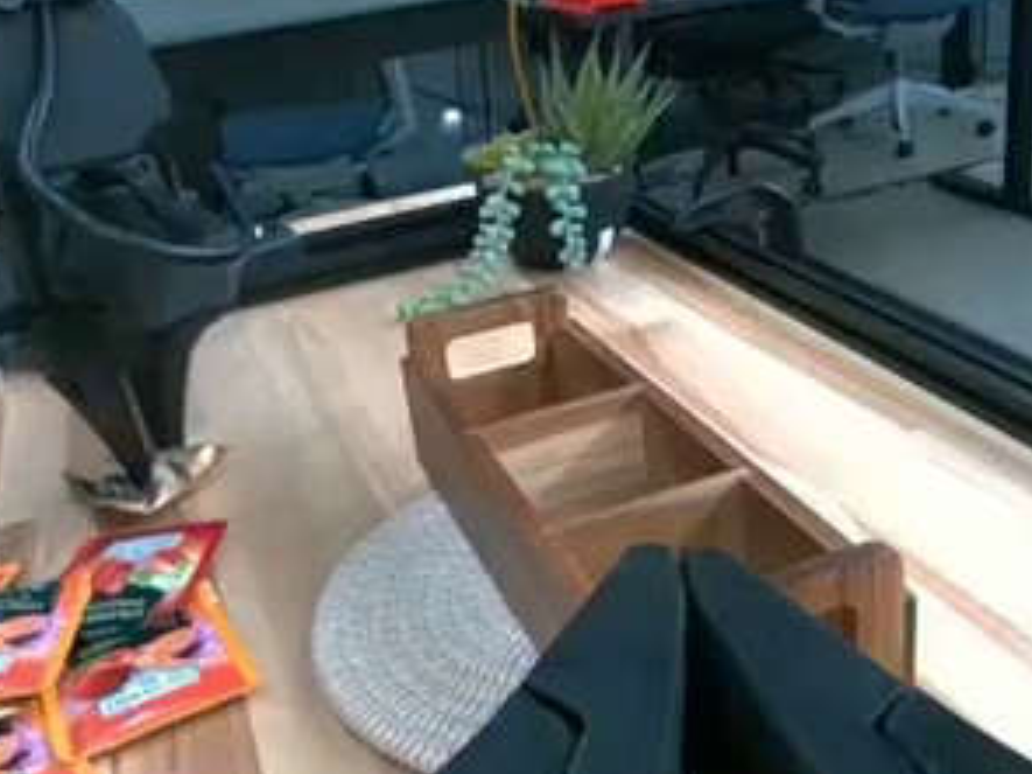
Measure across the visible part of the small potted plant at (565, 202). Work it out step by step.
True span ≈ 10.7 cm
Edge pixels: (467, 160), (621, 227)
Span in pixels = √((621 − 467)² + (227 − 160)²) = 168 px
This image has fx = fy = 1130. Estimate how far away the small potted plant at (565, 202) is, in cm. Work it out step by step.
Distance from the camera = focal length × true span ÷ span in pixels = 1130 × 10.7 ÷ 168 = 72.0 cm
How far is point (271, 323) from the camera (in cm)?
70.4
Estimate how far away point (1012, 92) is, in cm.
325.3
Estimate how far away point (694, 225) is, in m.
0.73
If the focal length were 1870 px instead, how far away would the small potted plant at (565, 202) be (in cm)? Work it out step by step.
Distance from the camera = focal length × true span ÷ span in pixels = 1870 × 10.7 ÷ 168 = 119.1 cm
